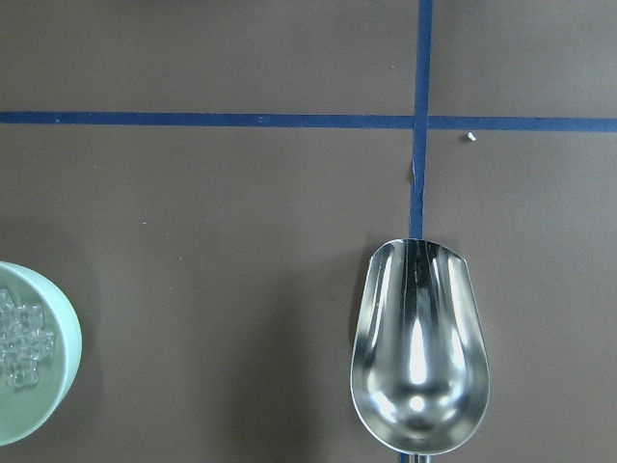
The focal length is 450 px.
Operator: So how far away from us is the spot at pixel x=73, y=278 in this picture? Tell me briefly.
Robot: Around 36.3 cm.
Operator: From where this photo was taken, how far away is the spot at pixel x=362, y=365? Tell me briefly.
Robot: 32.8 cm from the camera.
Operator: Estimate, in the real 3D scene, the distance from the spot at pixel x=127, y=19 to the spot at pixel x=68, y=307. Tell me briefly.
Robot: About 22.8 cm, straight-line.
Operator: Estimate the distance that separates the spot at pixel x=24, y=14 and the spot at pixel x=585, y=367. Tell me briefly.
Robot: Somewhere around 51.9 cm.
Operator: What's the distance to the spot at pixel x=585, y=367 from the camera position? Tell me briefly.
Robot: Looks like 33.9 cm.
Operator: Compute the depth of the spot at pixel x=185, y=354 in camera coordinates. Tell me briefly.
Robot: Estimated at 36.0 cm.
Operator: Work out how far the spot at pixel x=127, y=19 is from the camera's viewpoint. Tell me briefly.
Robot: Maybe 34.9 cm.
